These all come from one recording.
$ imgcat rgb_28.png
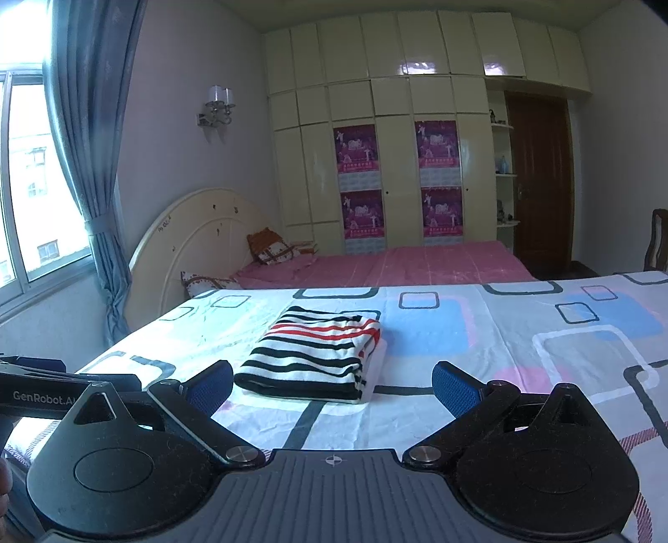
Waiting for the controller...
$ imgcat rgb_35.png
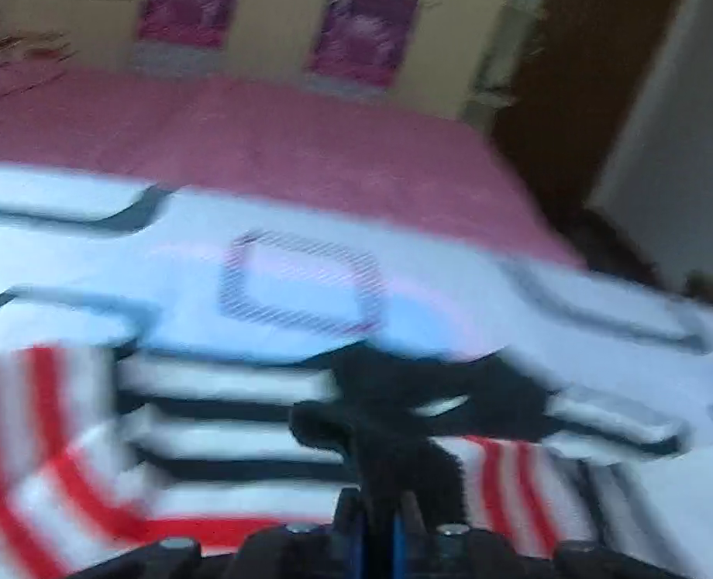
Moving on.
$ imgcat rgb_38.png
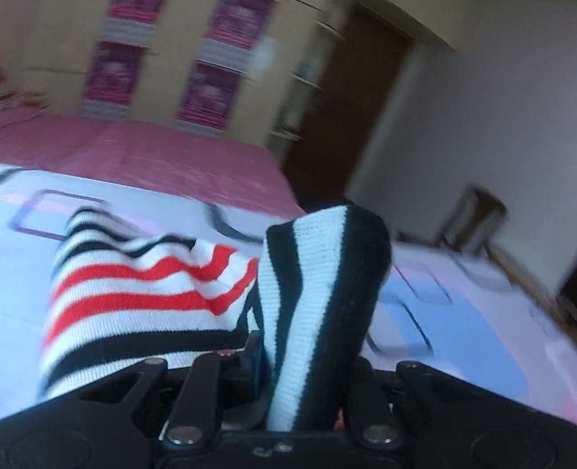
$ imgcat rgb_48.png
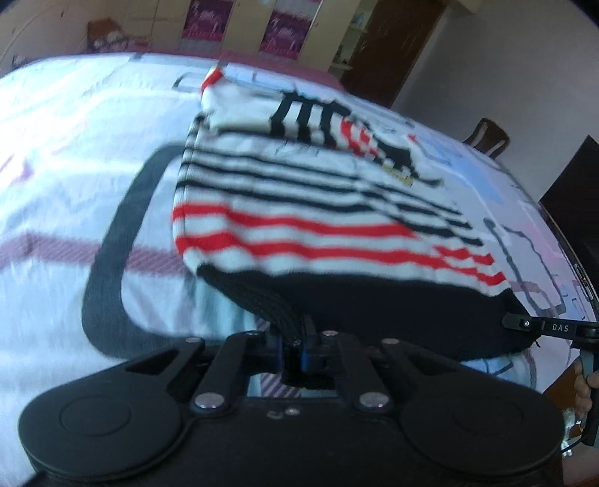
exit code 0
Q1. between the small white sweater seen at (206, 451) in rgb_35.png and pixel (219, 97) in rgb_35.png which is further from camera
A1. pixel (219, 97) in rgb_35.png

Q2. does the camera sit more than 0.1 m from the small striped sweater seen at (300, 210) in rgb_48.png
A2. Yes.

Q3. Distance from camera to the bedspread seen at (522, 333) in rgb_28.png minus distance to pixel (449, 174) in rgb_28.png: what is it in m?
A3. -2.02

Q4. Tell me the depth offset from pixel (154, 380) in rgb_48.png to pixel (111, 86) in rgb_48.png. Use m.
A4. 0.28

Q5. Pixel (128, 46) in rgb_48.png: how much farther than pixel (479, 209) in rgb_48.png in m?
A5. 0.82

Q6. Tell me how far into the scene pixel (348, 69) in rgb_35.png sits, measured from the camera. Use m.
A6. 2.38

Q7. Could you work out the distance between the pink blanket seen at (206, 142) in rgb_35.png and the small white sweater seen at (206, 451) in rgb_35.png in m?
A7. 1.15

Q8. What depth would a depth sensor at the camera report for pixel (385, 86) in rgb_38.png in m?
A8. 3.12

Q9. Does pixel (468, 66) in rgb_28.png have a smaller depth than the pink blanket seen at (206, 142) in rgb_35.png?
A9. No.

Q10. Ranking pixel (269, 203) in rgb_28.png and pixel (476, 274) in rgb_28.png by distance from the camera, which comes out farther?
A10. pixel (269, 203) in rgb_28.png

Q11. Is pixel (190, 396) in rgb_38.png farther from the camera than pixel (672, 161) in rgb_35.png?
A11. No.

